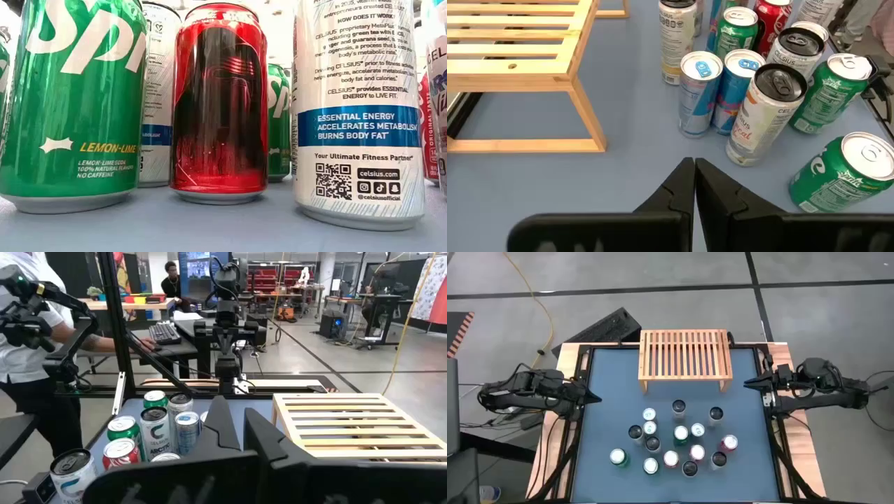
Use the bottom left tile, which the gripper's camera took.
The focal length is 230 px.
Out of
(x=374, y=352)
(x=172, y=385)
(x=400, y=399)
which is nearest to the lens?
(x=172, y=385)

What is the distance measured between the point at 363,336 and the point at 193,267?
4.639m

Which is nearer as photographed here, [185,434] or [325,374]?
[185,434]

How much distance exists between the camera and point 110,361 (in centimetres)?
361.2

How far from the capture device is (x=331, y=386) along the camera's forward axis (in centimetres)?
291.0

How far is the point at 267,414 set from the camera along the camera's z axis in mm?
761

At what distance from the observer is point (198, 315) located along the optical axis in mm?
1682

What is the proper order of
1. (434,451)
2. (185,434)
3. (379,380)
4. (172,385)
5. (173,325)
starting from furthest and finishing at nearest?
(379,380) → (173,325) → (172,385) → (185,434) → (434,451)

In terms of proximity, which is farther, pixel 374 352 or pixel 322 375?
pixel 374 352

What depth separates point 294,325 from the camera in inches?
237.33

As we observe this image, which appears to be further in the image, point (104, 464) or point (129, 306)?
point (129, 306)

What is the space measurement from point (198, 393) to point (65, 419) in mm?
686

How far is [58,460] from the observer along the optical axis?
0.352m

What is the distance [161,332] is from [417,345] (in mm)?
5380

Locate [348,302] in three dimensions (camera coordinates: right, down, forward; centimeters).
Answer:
(253.6, -160.2, 468.4)

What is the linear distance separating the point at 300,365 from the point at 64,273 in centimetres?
382.8

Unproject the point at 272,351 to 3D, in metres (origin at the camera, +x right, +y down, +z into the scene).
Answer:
(0.838, -0.521, 4.229)

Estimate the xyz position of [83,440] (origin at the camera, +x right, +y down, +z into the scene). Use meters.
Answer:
(-1.273, 0.544, 1.988)

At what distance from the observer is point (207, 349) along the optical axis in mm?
1261

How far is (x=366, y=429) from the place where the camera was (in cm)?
40.9

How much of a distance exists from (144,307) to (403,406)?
9.651ft

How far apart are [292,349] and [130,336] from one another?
12.857ft

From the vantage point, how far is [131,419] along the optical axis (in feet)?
1.667
